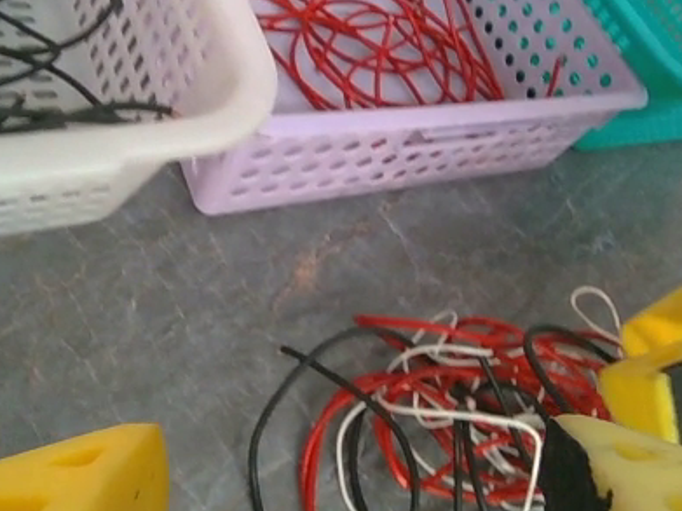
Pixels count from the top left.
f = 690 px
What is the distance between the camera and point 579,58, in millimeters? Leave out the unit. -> 399
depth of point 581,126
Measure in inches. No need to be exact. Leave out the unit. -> 15
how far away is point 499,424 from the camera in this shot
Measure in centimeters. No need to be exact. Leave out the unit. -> 30
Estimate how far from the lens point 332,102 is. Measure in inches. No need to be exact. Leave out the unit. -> 15
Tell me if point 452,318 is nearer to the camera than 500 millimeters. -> Yes
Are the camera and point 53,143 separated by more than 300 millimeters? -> No
